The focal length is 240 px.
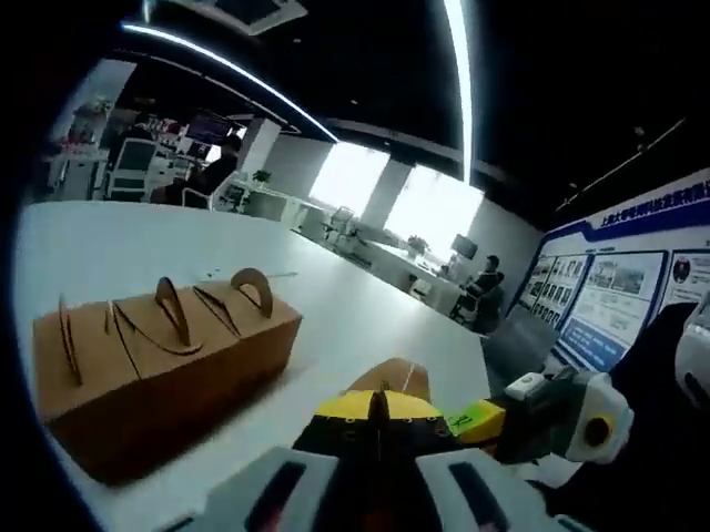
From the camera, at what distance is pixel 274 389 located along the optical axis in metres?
0.24

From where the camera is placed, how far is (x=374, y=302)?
69.3 cm

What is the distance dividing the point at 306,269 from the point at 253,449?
1.878 feet

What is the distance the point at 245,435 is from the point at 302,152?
6372 millimetres

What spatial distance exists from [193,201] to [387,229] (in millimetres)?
3799

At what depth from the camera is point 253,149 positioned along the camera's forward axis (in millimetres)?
4581

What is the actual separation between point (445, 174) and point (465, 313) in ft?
9.65

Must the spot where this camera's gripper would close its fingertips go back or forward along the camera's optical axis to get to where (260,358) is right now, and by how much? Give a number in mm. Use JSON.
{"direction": "forward", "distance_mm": 88}

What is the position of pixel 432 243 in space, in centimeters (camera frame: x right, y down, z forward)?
(119.9, -86.8, 461.8)

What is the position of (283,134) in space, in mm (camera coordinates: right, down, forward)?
(-2507, -4240, 5223)

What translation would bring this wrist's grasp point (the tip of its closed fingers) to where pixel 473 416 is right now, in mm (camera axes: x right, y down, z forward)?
(68, 35, 3)

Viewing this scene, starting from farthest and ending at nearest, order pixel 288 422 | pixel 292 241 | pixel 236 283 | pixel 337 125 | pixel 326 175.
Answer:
pixel 326 175 > pixel 337 125 > pixel 292 241 > pixel 236 283 > pixel 288 422

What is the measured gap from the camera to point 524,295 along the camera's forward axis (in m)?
3.69

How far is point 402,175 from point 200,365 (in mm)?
5172

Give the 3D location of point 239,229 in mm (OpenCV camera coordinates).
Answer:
(-488, -204, 739)

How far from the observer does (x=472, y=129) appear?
2.18 meters

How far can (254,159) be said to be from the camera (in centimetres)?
477.5

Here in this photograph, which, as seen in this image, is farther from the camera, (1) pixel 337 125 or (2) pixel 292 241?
(1) pixel 337 125

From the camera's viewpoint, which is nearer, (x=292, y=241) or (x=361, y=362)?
(x=361, y=362)

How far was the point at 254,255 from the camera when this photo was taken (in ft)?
1.93

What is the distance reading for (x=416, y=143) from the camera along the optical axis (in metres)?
3.66

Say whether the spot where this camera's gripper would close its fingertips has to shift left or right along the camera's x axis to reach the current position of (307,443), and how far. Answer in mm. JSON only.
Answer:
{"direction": "left", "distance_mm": 20}

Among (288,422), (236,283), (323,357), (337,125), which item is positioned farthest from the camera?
(337,125)

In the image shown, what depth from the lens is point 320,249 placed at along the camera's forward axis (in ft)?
3.32

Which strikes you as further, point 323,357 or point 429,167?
point 429,167

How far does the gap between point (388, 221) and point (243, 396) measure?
4.85 metres

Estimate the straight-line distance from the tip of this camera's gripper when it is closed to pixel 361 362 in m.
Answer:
0.26
